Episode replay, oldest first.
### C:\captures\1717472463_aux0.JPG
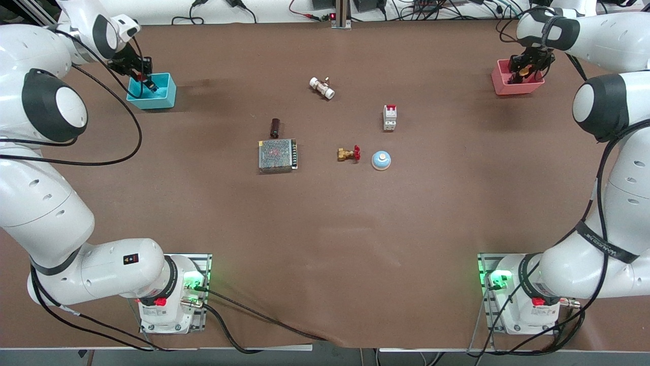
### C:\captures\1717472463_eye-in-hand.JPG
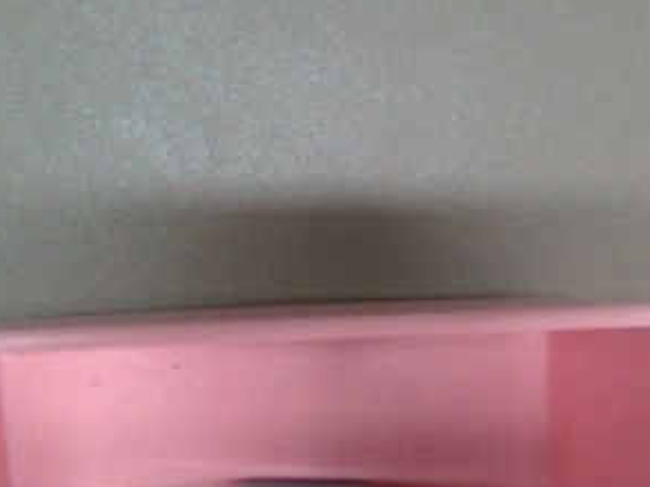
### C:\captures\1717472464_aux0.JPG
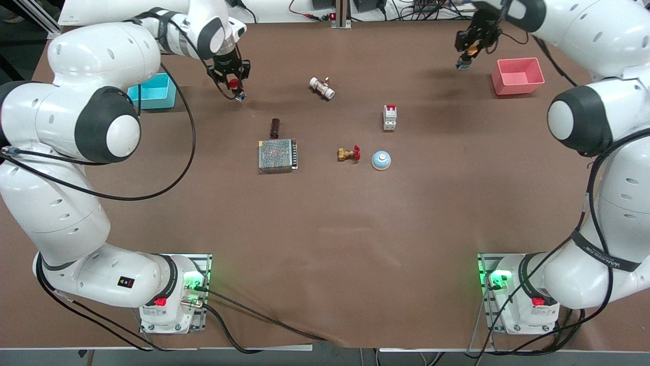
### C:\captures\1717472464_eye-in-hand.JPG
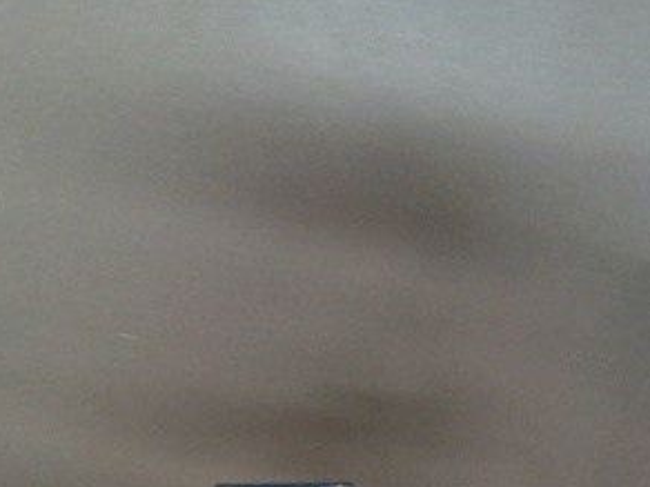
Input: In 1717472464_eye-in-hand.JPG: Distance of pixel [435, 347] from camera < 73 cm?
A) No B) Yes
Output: B) Yes
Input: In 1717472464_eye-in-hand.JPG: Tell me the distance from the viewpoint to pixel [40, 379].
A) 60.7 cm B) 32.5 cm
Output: B) 32.5 cm
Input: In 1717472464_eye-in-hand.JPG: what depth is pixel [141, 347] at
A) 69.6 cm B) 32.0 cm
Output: B) 32.0 cm
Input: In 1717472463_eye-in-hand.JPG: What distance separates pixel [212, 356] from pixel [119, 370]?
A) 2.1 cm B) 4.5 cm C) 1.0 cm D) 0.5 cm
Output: A) 2.1 cm
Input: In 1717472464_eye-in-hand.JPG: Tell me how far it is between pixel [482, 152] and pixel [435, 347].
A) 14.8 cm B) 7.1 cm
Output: B) 7.1 cm
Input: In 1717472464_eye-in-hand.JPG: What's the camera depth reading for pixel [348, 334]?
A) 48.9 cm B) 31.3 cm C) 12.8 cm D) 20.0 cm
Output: B) 31.3 cm
